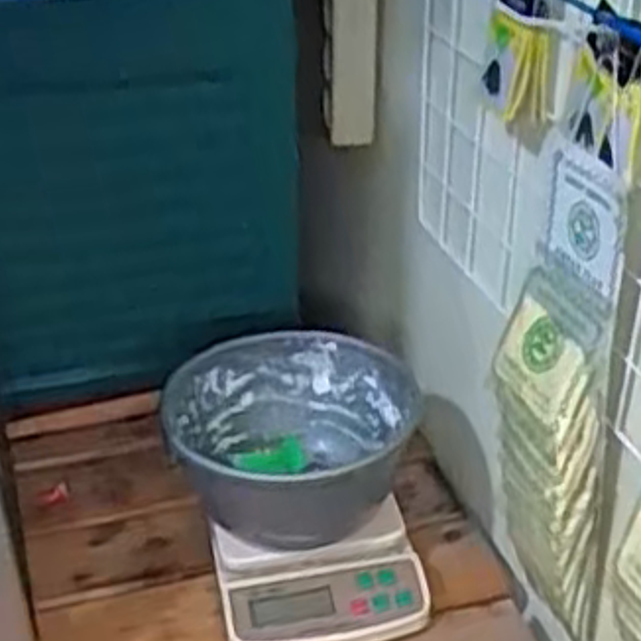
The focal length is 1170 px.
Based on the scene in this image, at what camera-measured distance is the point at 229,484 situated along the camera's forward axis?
2.809 feet

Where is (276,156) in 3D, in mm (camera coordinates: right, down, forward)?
(-37, -141, 1034)

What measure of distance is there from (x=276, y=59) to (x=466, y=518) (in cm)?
41.2

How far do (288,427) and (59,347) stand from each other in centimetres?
24.0

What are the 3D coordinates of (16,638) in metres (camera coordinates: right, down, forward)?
(-0.217, 0.228, 0.840)

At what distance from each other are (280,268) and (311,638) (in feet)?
1.284

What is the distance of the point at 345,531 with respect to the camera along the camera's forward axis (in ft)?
2.901

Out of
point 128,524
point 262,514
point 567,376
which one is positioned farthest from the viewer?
point 128,524

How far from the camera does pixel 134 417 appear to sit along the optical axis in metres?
1.090

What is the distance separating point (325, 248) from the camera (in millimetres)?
1120

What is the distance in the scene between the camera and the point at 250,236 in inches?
43.20

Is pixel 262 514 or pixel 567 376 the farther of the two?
pixel 262 514

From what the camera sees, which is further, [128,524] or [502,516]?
[128,524]

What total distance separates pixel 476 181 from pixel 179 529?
1.253 ft

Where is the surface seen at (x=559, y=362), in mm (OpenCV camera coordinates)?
(154, 27, 743)

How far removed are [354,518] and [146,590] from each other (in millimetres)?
183

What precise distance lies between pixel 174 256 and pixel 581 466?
0.450m

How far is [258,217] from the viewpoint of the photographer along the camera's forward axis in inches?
42.41

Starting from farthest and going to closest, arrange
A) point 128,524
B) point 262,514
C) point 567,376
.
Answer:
1. point 128,524
2. point 262,514
3. point 567,376

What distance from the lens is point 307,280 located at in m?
1.150

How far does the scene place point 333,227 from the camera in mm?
1089

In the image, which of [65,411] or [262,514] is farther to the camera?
[65,411]

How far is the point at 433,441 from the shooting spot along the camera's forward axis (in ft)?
3.387
